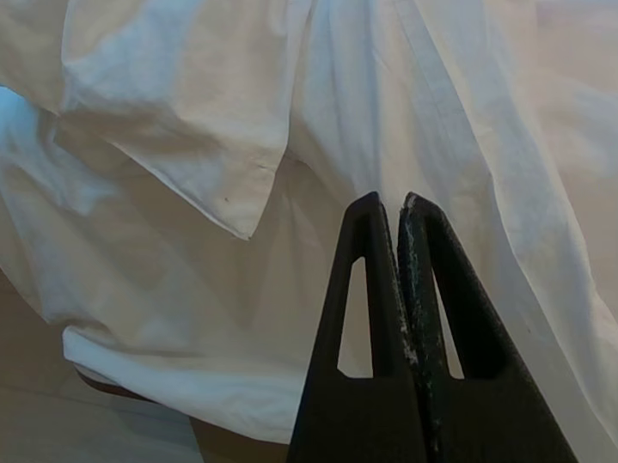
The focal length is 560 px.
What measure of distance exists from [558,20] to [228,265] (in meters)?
0.321

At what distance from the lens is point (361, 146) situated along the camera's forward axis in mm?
305

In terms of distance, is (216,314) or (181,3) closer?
(181,3)

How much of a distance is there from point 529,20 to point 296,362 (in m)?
0.339

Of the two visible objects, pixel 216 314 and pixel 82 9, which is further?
pixel 216 314

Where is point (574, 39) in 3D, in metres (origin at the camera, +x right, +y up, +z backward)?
(0.183, 0.132, -0.365)

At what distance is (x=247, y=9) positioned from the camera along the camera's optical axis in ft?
1.159

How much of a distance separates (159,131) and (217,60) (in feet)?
0.188

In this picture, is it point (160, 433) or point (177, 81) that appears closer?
point (177, 81)

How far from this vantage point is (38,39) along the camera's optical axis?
387 mm

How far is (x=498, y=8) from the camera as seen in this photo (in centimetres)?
29.9

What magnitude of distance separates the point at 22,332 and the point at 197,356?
2.092 feet

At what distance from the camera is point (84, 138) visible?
1.527 feet

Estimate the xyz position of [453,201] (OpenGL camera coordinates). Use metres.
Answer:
(0.075, 0.016, -0.280)

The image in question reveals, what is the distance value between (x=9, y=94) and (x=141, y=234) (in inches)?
7.05

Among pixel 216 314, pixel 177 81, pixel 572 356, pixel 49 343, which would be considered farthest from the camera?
pixel 49 343

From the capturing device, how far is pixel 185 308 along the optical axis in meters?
0.518

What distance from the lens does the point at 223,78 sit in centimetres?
34.5

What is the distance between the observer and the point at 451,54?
0.940 feet

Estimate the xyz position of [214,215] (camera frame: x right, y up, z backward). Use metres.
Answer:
(-0.058, 0.010, -0.353)

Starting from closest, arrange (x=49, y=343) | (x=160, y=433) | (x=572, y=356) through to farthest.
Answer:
1. (x=572, y=356)
2. (x=160, y=433)
3. (x=49, y=343)

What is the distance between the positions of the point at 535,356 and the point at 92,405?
0.812 meters

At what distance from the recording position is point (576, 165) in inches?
10.65
